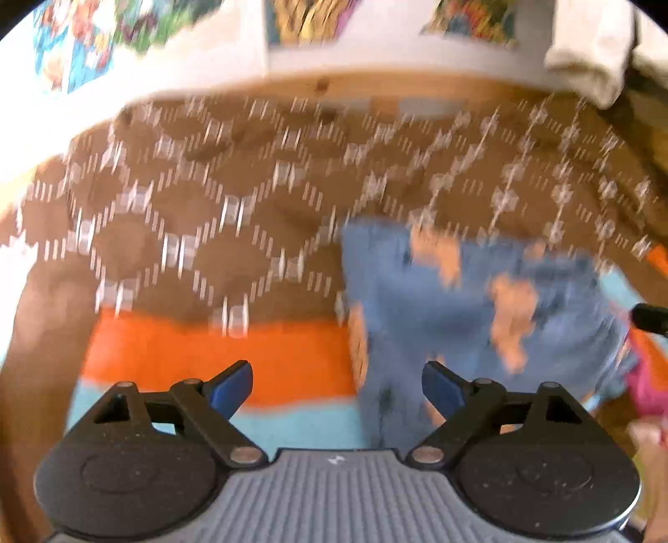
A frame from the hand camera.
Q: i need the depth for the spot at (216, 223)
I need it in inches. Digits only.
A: 10.4
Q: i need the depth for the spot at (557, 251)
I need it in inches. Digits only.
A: 10.7
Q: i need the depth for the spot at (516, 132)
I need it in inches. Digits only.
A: 16.3
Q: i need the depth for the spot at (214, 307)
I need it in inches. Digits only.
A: 9.4
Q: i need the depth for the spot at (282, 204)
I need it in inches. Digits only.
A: 11.7
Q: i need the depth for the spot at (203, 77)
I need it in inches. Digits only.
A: 17.2
